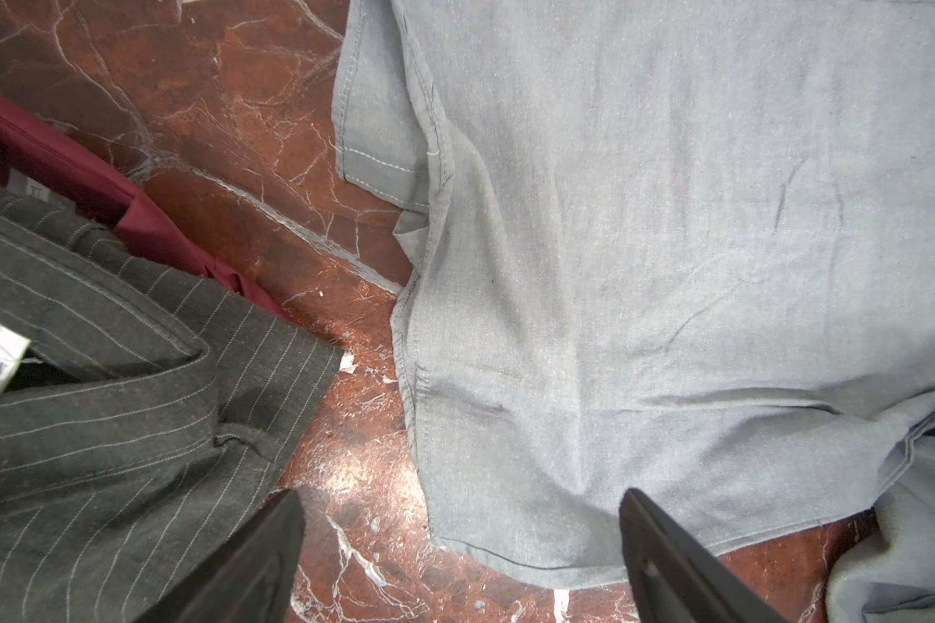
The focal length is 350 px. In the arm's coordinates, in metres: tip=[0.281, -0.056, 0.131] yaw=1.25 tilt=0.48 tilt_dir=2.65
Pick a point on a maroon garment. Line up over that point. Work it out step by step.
Maroon garment: at (72, 178)
Spot straight below the gripper: (441, 404)
Offset right in the picture ~ -0.167 m
Offset up in the picture ~ 0.108 m
Picture right, in the arm's axes = (cos(yaw), sin(yaw)) = (cos(1.25), sin(1.25)) = (0.315, 0.949)
Picture up, in the arm's axes = (-sin(yaw), cos(yaw)) = (-0.949, 0.315)
Move = offset right * picture right + offset up * picture up = -0.167 * (0.315, 0.949) + 0.108 * (-0.949, 0.315) = (-0.155, -0.124) m
Goal = tip + move = (0.281, -0.056) + (-0.155, -0.124) = (0.126, -0.180) m
Distance to move = sqrt((-0.155)**2 + (-0.124)**2) = 0.198 m
Already lined up (within 0.02 m)? 0.198 >= 0.02, so no
